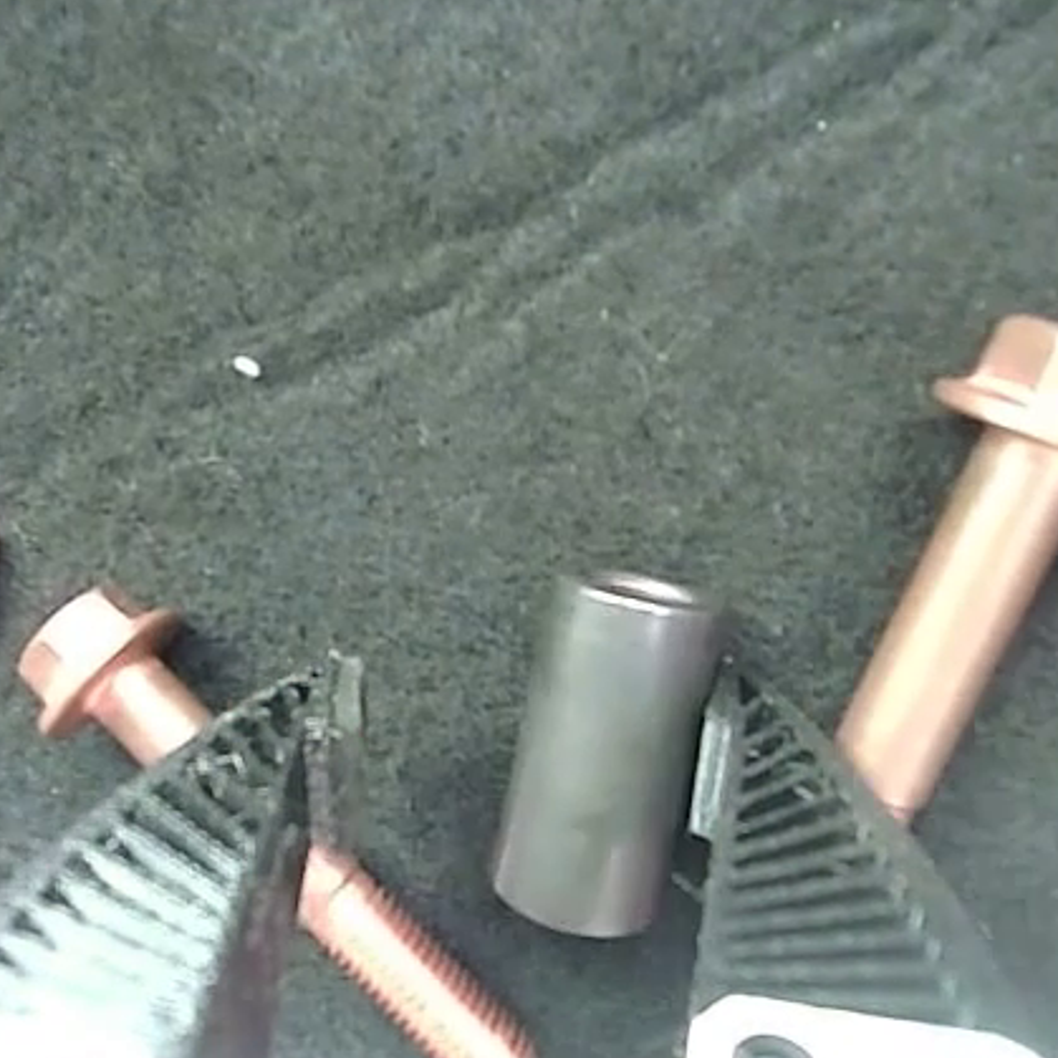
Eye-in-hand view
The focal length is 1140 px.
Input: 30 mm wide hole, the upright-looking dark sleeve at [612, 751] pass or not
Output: yes
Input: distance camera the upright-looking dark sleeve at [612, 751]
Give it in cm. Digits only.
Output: 12
